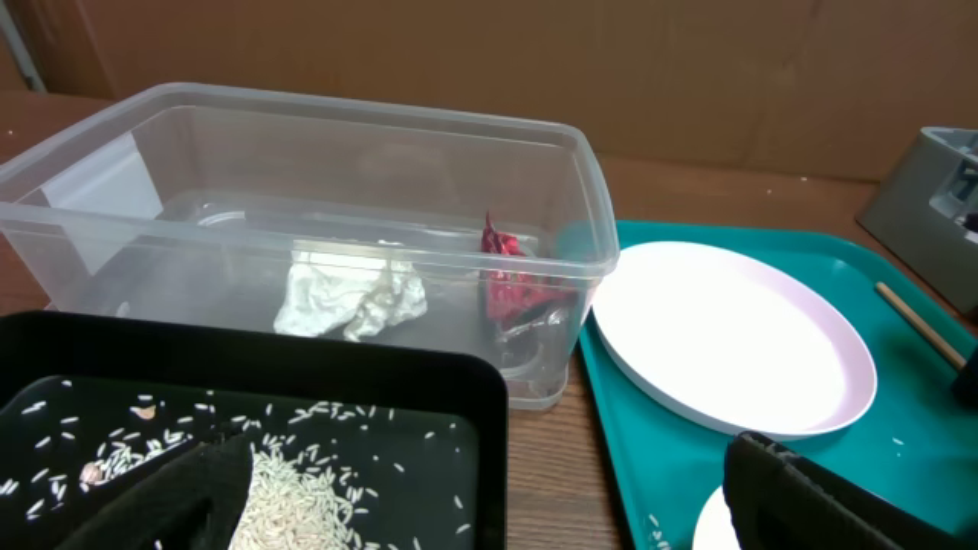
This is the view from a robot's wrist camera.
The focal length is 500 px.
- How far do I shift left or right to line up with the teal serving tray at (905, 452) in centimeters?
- 24.9 centimetres to the right
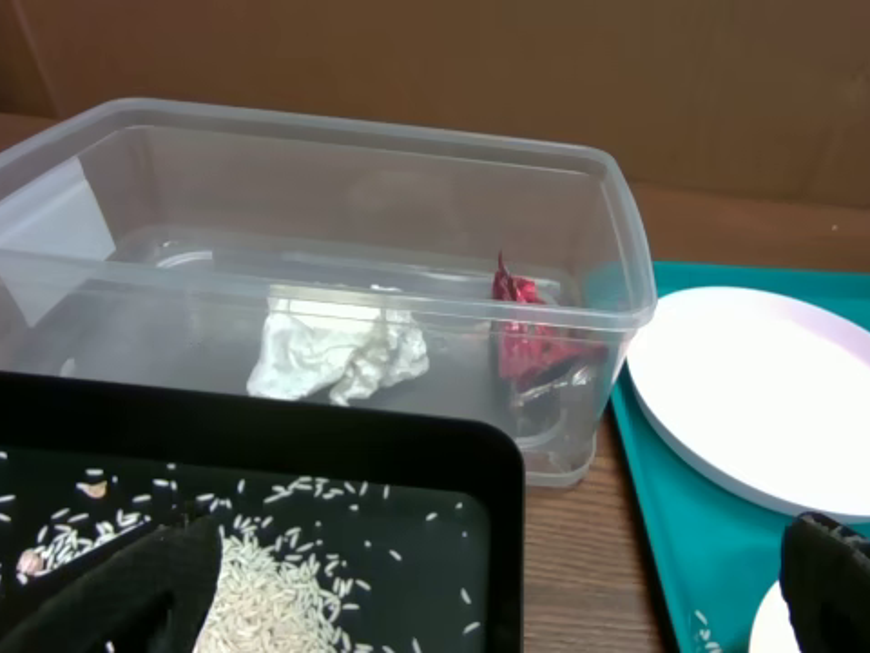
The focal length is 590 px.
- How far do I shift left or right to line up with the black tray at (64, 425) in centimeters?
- 20.1 centimetres to the left
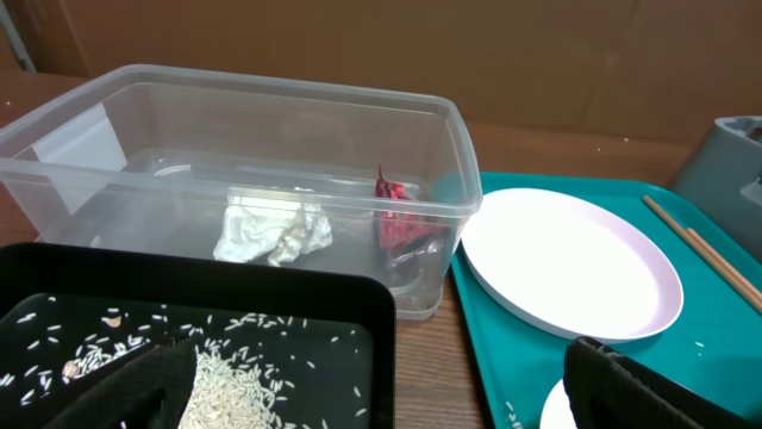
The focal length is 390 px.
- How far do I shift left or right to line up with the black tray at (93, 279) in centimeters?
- 20.1 centimetres to the left
